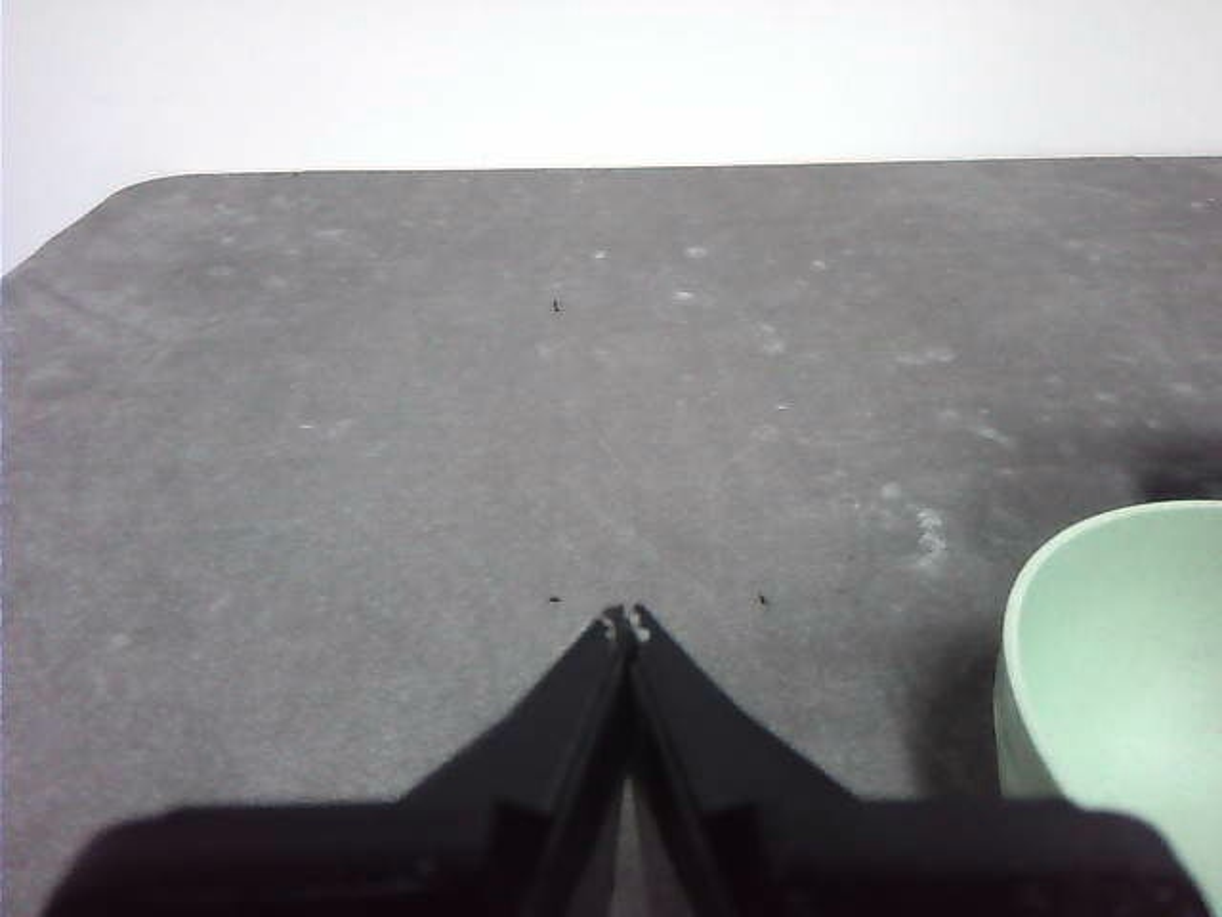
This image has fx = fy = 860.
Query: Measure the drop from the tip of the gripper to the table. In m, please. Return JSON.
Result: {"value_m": 0.116}
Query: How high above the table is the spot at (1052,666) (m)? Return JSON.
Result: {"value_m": 0.044}
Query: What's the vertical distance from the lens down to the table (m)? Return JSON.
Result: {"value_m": 0.213}
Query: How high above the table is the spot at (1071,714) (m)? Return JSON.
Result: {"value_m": 0.026}
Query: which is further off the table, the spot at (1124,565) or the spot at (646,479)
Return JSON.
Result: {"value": "spot at (1124,565)"}
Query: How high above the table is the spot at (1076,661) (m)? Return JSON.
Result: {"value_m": 0.039}
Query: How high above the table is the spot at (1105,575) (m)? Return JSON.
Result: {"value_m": 0.060}
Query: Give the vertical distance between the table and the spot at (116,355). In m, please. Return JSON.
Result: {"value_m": 0.000}
